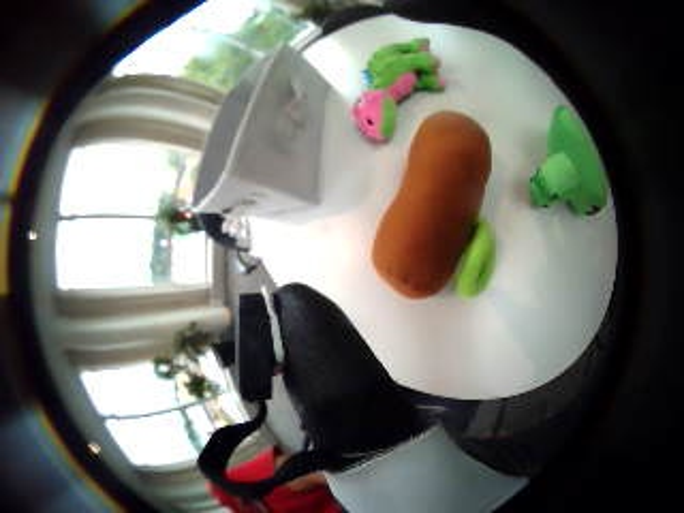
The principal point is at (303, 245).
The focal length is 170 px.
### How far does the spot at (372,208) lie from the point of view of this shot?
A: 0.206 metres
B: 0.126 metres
A

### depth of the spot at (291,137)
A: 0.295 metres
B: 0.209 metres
B

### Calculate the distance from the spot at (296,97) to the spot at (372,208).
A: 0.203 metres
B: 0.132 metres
A

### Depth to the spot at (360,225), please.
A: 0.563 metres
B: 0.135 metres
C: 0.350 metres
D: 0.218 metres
D

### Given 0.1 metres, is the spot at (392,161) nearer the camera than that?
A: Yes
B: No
B

